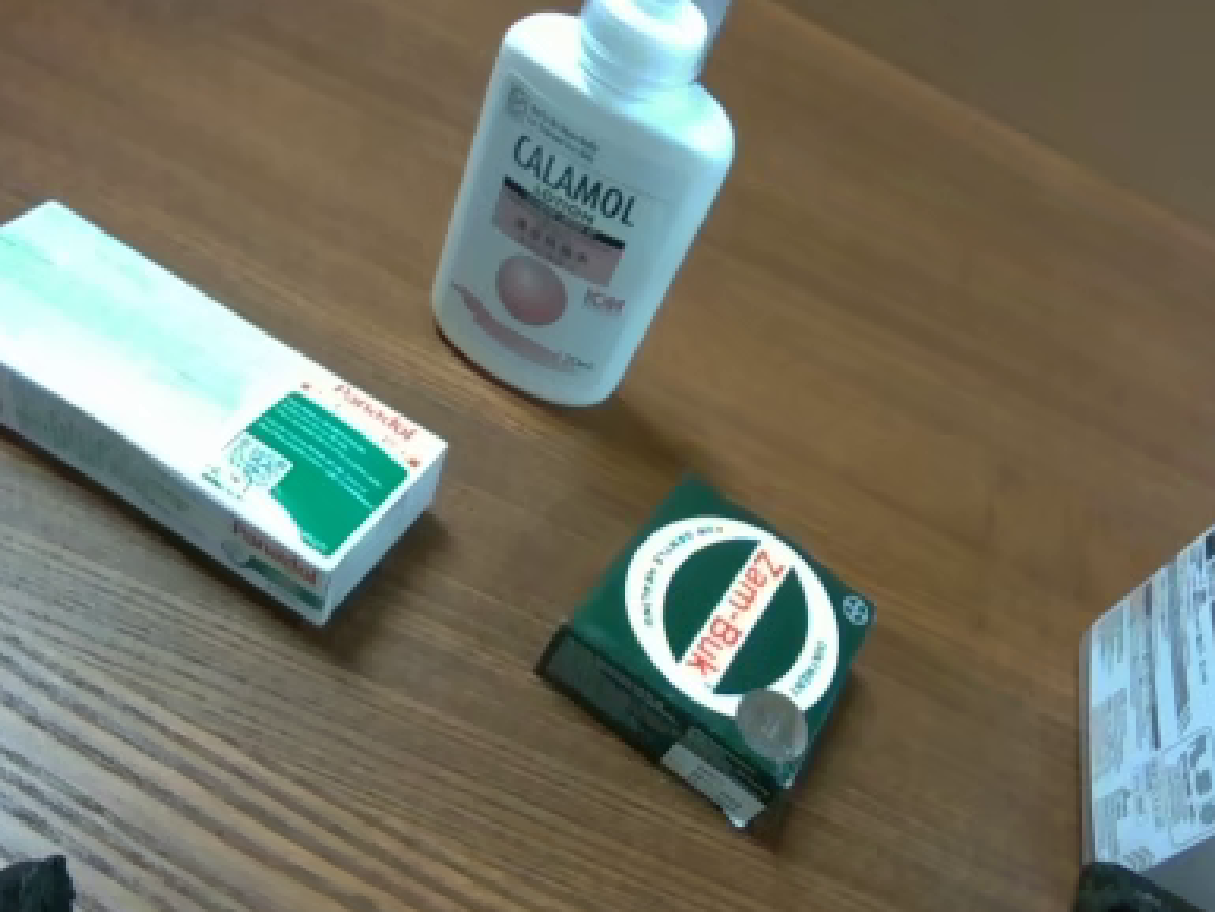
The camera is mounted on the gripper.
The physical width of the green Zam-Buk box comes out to 0.061 m.
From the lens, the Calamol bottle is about 0.239 m away.
